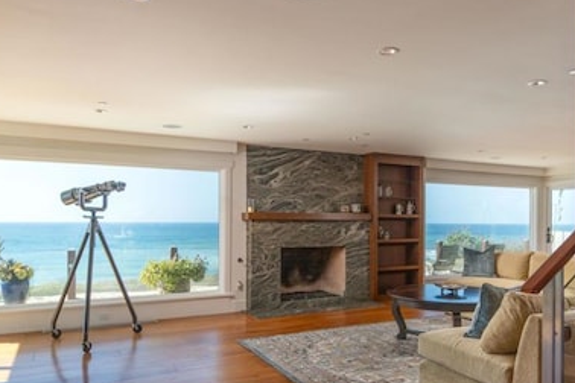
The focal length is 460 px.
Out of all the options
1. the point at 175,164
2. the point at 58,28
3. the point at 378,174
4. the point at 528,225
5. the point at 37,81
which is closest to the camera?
the point at 58,28

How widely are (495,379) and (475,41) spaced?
1977 millimetres

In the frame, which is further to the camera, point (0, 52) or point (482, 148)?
point (482, 148)

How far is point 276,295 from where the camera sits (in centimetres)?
651

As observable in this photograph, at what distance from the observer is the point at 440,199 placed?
8544 mm

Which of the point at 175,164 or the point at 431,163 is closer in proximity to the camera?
the point at 175,164

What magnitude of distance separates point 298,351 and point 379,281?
10.9ft

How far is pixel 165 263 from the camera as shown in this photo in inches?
242

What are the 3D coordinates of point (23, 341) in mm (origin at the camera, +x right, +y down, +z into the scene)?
(-2712, 1565, 4896)

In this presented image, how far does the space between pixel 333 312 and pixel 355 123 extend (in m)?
2.56

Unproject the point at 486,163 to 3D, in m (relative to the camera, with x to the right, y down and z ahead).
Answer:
(3.70, -0.51, 8.33)

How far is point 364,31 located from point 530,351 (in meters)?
1.97

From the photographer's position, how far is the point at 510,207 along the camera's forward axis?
29.6ft

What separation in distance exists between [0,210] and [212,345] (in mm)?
3047

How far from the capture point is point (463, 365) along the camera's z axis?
2647mm

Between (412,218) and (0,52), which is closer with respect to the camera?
(0,52)

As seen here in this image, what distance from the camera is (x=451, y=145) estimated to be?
6.51 m

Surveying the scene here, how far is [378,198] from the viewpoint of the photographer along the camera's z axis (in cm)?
738

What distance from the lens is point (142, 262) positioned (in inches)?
246

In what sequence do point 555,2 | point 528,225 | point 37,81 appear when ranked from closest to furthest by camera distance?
point 555,2, point 37,81, point 528,225

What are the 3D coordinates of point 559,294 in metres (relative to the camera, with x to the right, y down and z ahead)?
(0.98, 0.37, 1.57)

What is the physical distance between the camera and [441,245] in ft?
27.2

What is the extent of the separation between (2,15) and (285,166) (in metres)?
4.50
